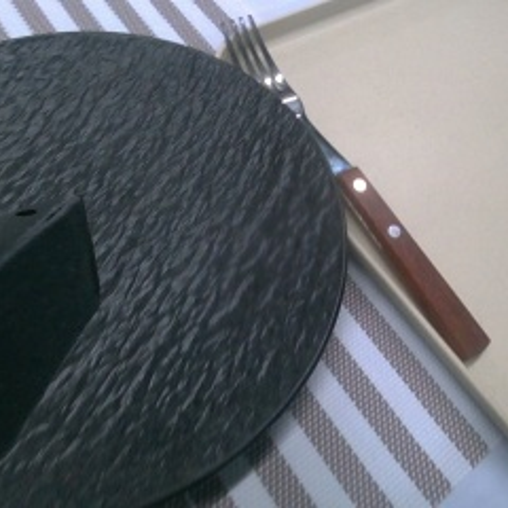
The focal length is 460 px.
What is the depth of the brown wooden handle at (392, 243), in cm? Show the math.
Actual span ≈ 9.8 cm
Edge pixels: (339, 173), (477, 353)
Span in pixels = √((477 − 339)² + (353 − 173)²) = 227 px
Distance = focal length × actual span / span in pixels = 460 × 9.8 / 227 = 19.9 cm
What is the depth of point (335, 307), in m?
0.17
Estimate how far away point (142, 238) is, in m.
0.19
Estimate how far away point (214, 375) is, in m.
0.16
